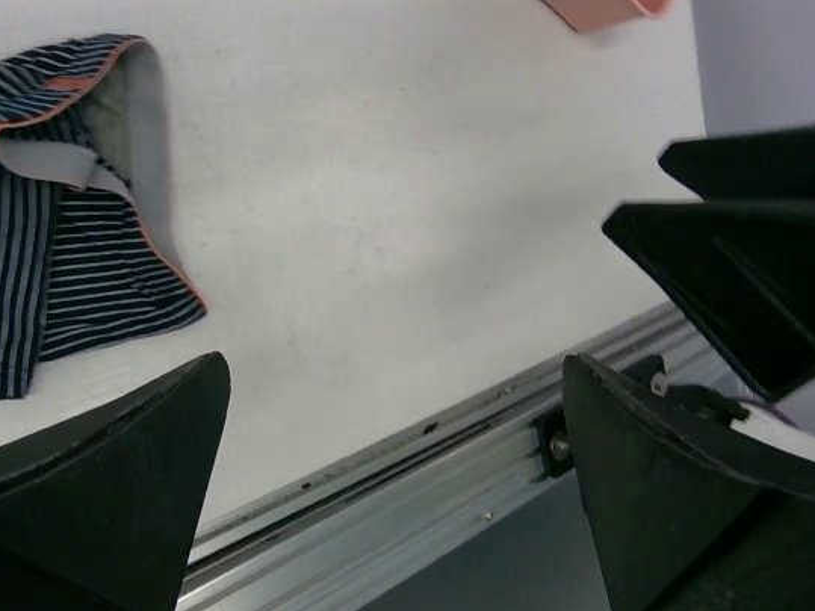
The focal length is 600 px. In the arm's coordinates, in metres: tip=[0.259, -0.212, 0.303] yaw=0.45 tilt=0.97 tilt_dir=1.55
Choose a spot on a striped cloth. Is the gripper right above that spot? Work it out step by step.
Striped cloth: at (52, 269)
Spot straight below the gripper: (172, 297)
Error right in the image ≈ -0.067 m
Error up in the image ≈ 0.018 m
Image right, in the arm's axes = (cos(yaw), sin(yaw)) = (cos(0.45), sin(0.45)) = (0.900, 0.435)
Image up, in the arm's axes = (-sin(yaw), cos(yaw)) = (-0.435, 0.900)
Move = error right × image right + error up × image up = -0.067 × (0.900, 0.435) + 0.018 × (-0.435, 0.900) = (-0.068, -0.013) m
Target = tip + move = (0.259, -0.212) + (-0.068, -0.013) = (0.191, -0.225) m
Distance to move = √((-0.068)² + (-0.013)²) = 0.069 m
Lined up (within 0.02 m)? 0.069 ≥ 0.02, so no
